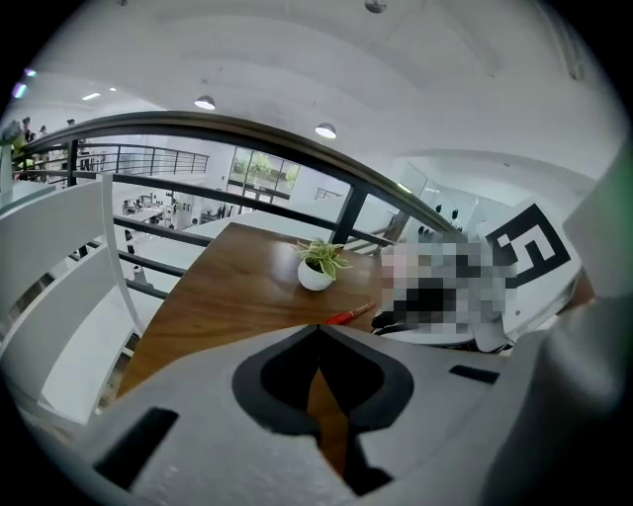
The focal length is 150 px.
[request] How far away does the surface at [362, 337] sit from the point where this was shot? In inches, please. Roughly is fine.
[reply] ~3 in
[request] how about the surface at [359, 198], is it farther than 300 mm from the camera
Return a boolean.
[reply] true
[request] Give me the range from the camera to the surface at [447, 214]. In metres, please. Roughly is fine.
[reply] ~2.95 m
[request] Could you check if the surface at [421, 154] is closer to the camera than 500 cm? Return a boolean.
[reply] true
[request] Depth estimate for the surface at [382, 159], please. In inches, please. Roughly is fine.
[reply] ~120 in
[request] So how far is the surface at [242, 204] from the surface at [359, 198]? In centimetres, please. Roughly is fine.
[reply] ~40 cm
